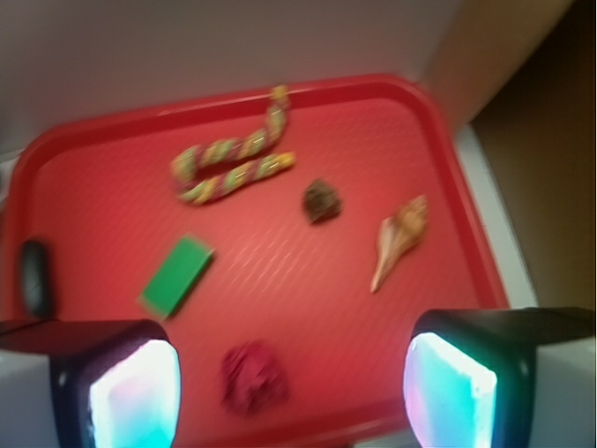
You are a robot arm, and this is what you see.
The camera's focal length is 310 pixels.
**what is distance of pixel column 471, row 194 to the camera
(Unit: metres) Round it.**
0.26

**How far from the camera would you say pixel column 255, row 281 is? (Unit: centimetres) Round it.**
26

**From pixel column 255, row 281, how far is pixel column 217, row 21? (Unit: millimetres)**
206

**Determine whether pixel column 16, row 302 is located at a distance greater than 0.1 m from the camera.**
yes

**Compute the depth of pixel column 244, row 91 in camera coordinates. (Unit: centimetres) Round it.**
29

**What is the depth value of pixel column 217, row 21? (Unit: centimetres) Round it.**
23

